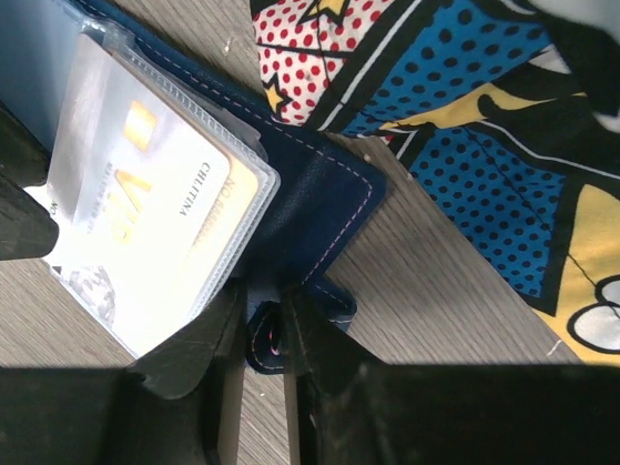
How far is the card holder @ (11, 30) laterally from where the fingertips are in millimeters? left: 67
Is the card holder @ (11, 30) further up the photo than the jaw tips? yes
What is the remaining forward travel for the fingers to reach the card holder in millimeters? 43
